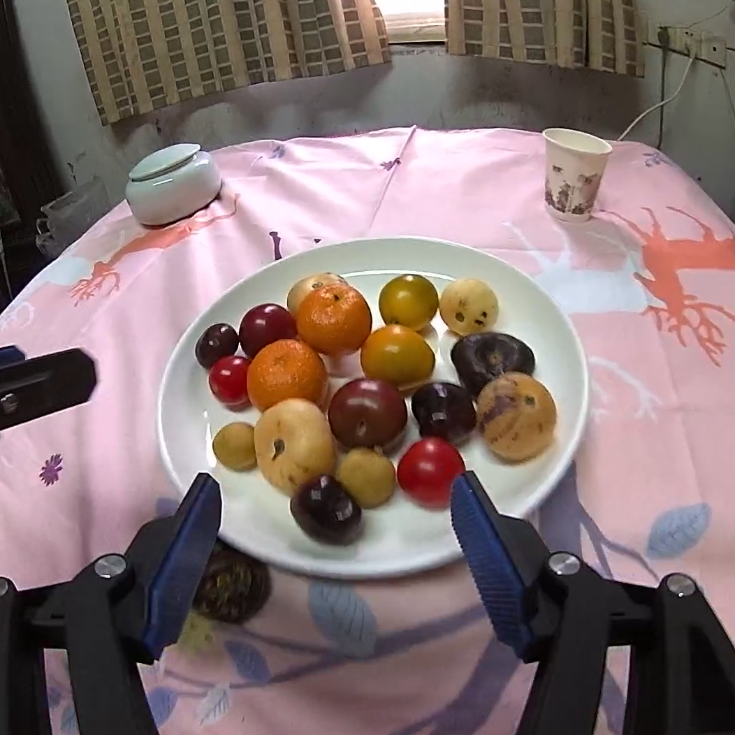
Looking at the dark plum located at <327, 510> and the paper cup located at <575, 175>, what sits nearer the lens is the dark plum.
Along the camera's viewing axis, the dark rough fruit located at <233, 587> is 17 cm out.
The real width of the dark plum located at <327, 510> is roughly 3 cm.
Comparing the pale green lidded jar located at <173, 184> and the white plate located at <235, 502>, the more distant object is the pale green lidded jar.
